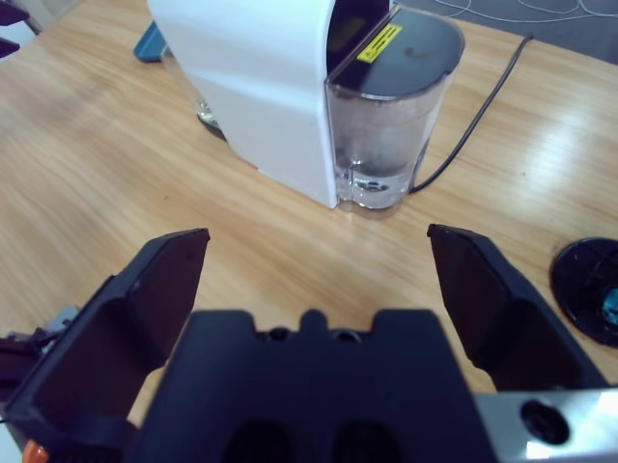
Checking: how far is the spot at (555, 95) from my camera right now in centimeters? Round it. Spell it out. Thirty-eight centimetres
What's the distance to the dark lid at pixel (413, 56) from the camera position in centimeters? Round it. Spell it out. Twenty centimetres
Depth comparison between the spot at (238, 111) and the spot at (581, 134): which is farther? The spot at (581, 134)
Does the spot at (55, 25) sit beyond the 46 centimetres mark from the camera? Yes
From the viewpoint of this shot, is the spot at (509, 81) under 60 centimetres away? Yes
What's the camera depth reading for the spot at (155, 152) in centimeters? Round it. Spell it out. Forty-three centimetres
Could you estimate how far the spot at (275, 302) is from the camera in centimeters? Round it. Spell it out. Thirty-one centimetres
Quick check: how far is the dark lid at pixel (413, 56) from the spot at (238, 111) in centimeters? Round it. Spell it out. Eighteen centimetres
